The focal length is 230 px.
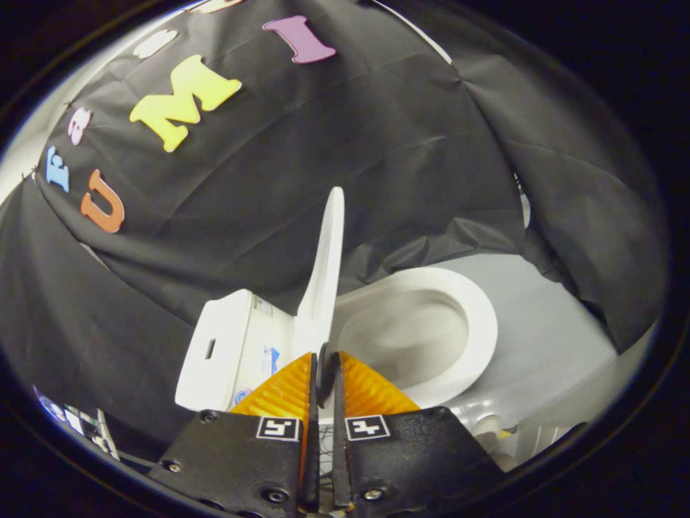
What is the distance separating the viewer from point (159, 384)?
29.54 inches

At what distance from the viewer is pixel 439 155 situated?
2.414 ft

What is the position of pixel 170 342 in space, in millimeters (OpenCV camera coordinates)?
(-974, 547, 945)

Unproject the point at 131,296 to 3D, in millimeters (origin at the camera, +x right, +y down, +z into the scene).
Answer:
(-1134, 231, 820)

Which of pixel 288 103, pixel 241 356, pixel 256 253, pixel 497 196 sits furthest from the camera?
pixel 256 253

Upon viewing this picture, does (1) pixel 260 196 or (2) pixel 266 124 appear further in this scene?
(1) pixel 260 196

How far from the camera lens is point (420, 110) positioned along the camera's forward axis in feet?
1.910

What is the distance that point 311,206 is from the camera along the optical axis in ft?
2.936

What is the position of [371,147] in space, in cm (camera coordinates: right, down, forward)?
(10.3, -46.8, 75.2)

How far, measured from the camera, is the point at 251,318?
50.0 cm

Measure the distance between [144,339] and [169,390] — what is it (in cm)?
36.5

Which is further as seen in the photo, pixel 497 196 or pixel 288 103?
pixel 497 196

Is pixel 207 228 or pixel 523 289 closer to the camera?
pixel 523 289

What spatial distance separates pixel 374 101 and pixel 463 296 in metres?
0.733

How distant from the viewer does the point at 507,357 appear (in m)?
0.545

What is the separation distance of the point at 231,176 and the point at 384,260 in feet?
2.758

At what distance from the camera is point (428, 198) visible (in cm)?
90.9

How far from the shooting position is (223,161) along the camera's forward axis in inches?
26.99

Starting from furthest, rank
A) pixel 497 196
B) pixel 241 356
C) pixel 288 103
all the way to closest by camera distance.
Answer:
pixel 497 196 > pixel 288 103 > pixel 241 356

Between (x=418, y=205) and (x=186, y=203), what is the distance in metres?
0.976

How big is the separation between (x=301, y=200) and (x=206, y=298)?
0.855 meters

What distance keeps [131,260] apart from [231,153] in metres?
0.823

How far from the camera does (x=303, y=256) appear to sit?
3.511 feet
